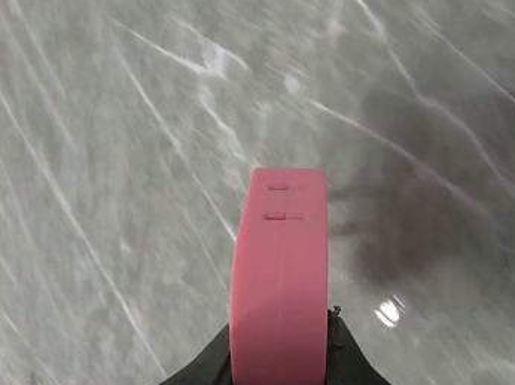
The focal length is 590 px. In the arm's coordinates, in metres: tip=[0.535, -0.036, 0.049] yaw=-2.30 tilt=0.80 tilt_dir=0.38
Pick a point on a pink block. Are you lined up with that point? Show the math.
Pink block: at (285, 305)
Where the gripper would land if lowered vertically: (366, 277)
Gap right in the image ≈ 0.024 m, ignoring height (the point only appears left of the landing spot because of the viewpoint)
Gap up in the image ≈ 0.032 m, ignoring height (the point only appears below the landing spot because of the viewpoint)
Image right, in the arm's axes = (cos(yaw), sin(yaw)) = (cos(-2.30), sin(-2.30)) = (-0.666, -0.746)
Image up, in the arm's axes = (-sin(yaw), cos(yaw)) = (0.746, -0.666)
Move = gap right · image right + gap up · image up = 0.024 · (-0.666, -0.746) + 0.032 · (0.746, -0.666) = (0.008, -0.039) m
New position = tip + move = (0.535, -0.036) + (0.008, -0.039) = (0.543, -0.075) m
Distance to move = √(0.008² + (-0.039)²) = 0.040 m
Lined up (within 0.02 m)? 0.040 ≥ 0.02, so no
